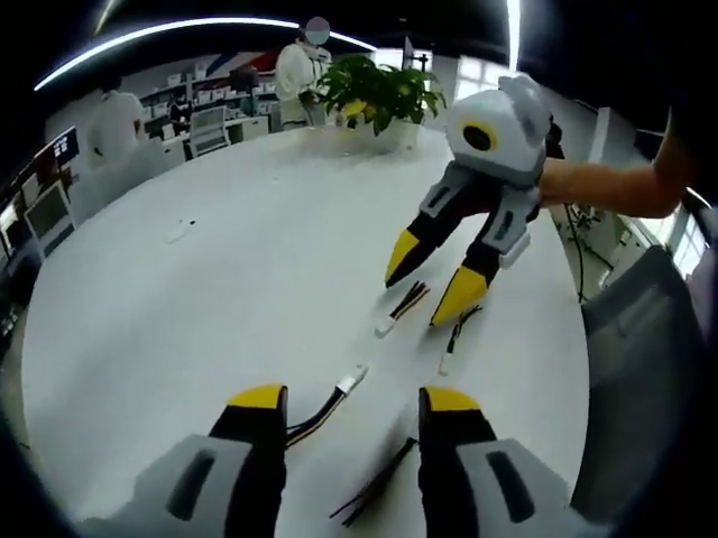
3D dist pixel x=330, y=219 to the potted plant at pixel x=381, y=95: 0.446 m
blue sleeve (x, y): not visible
pixel of the white round table: x=168, y=303
measured depth of pixel x=215, y=123: 2.014 m
pixel x=408, y=351 range from camera: 0.183 m
